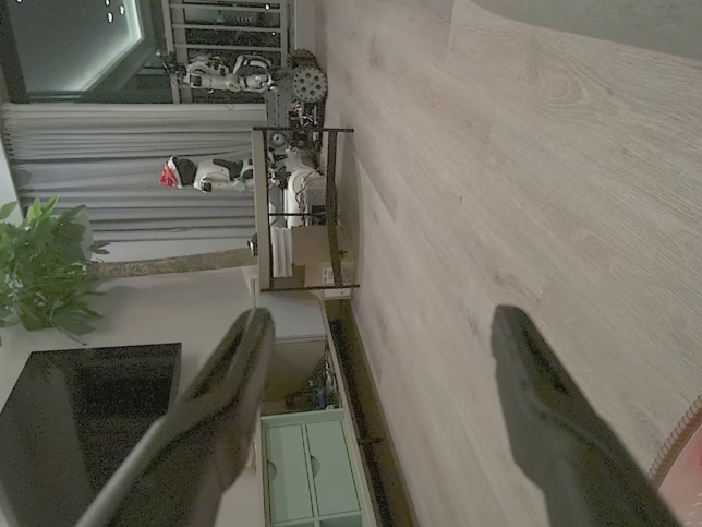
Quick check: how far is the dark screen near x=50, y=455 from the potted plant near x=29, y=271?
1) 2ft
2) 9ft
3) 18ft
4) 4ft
4) 4ft
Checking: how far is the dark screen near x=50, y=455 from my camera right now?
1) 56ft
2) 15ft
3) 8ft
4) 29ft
3) 8ft
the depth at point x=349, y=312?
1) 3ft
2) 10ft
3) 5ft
2) 10ft
